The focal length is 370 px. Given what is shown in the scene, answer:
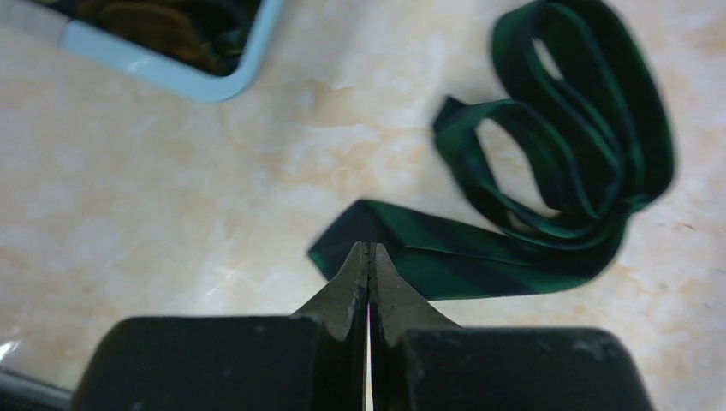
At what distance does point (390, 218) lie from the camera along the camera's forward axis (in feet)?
0.817

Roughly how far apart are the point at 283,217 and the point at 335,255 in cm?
4.3

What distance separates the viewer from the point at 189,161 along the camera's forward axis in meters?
0.225

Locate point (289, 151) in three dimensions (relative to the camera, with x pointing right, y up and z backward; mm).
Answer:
(-51, 35, -236)

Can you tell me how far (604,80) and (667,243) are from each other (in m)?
0.173

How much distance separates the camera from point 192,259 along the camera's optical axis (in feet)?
0.770

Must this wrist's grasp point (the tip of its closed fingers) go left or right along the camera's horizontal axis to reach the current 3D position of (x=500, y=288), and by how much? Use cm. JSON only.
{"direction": "right", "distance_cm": 8.1}

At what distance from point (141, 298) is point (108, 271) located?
2.6 centimetres

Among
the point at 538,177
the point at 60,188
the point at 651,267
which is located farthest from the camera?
the point at 651,267

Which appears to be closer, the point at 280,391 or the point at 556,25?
the point at 280,391

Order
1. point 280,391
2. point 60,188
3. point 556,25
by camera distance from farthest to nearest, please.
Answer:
point 556,25 → point 60,188 → point 280,391

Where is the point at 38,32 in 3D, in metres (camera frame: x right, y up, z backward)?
(-0.179, 0.094, -0.198)

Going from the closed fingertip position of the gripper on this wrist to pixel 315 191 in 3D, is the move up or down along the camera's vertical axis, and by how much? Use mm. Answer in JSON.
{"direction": "up", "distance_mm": 29}

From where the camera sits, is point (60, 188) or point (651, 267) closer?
point (60, 188)

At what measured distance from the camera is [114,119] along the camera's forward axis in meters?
0.212

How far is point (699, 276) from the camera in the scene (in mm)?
329

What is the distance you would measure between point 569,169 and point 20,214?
34.2 centimetres

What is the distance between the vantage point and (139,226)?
225 mm

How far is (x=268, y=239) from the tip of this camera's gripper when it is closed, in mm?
115

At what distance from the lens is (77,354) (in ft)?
0.753

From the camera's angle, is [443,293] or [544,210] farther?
[544,210]

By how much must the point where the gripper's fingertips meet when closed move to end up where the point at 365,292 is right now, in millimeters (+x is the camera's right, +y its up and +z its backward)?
(-1, -3, 52)

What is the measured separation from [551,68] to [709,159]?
0.181 metres

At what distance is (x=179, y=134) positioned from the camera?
221mm

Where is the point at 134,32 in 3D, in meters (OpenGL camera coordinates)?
(-0.131, 0.096, -0.204)

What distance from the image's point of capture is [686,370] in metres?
0.345

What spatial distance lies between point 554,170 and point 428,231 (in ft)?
0.329
